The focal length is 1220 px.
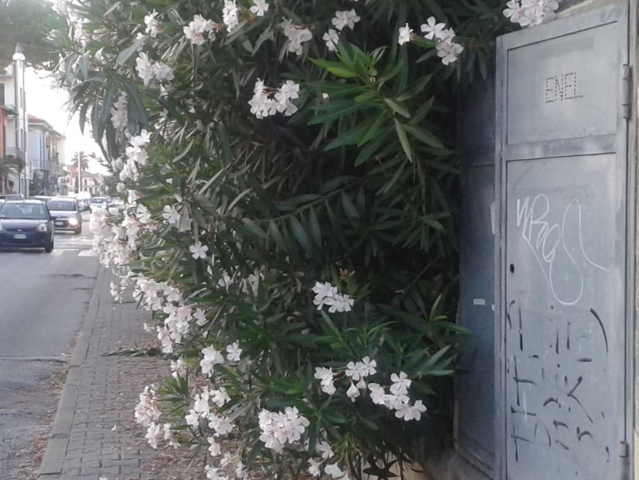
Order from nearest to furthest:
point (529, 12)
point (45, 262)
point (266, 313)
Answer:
point (529, 12), point (266, 313), point (45, 262)

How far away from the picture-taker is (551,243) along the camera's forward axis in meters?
4.14

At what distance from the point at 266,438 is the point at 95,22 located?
2222 mm

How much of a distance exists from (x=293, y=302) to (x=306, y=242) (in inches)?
18.4

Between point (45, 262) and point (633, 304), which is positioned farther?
point (45, 262)

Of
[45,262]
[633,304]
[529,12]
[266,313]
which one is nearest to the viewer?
[633,304]

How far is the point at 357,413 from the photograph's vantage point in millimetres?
4890

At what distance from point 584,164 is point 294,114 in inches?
55.6

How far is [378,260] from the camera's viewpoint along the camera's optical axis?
5339 millimetres

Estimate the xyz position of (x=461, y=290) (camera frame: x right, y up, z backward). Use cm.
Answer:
(61, -22, -526)

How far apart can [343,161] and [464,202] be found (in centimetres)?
54

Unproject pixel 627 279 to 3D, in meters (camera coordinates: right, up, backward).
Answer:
(0.89, -0.11, -3.59)

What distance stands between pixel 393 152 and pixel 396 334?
0.77 meters

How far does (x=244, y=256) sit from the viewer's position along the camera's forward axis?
5.18m

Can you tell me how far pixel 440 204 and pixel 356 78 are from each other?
752mm

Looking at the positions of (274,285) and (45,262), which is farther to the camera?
(45,262)

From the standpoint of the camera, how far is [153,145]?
212 inches

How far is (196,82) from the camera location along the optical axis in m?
5.14

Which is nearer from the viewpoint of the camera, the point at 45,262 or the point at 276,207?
the point at 276,207

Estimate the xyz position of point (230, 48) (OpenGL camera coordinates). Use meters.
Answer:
(-0.37, 0.79, -5.04)

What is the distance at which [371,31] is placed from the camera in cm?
503

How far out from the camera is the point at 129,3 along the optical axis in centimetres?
552

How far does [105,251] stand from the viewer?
7859mm
